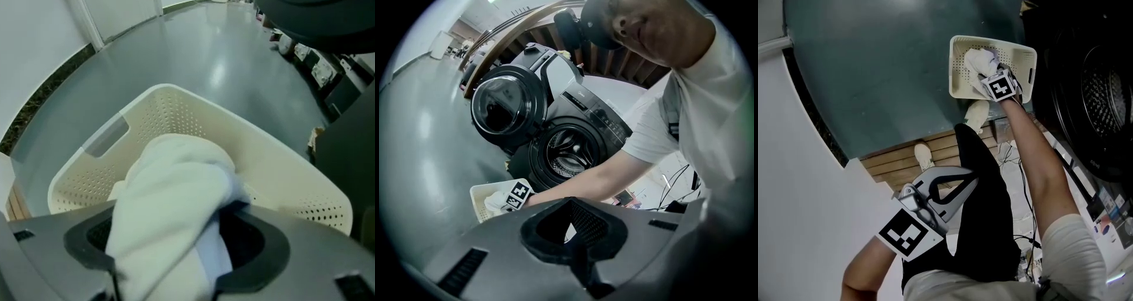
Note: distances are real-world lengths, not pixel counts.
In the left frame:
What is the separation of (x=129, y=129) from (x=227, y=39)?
0.819 meters

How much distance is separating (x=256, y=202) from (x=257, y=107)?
0.927ft

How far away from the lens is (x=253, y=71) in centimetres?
43.3

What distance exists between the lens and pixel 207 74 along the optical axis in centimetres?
42.3

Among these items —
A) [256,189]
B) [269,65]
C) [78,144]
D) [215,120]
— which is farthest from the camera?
[269,65]

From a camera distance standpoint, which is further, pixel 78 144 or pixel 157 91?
pixel 78 144

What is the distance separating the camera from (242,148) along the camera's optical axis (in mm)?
173

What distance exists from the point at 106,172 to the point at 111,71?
570 millimetres

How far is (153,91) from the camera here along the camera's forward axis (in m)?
0.178

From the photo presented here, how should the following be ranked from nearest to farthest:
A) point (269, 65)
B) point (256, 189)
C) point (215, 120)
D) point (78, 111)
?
1. point (215, 120)
2. point (256, 189)
3. point (78, 111)
4. point (269, 65)

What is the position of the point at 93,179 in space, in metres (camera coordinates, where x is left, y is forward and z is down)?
(0.147, 0.163, 0.048)

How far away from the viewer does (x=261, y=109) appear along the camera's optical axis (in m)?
0.348

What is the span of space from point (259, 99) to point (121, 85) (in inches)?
20.26

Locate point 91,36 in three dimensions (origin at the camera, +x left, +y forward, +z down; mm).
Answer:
(667, 515, -804)

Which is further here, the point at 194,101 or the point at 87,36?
the point at 87,36

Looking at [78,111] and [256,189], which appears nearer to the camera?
[256,189]

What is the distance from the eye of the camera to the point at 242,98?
1.203 ft

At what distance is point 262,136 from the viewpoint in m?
0.138

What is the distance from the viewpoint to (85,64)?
0.564m

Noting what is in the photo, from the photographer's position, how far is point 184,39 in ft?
1.932

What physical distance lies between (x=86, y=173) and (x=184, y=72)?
464 mm

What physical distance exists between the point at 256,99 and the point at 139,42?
80.4 centimetres

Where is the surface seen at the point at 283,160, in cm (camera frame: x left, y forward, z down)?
(-11.9, 13.6, 1.3)
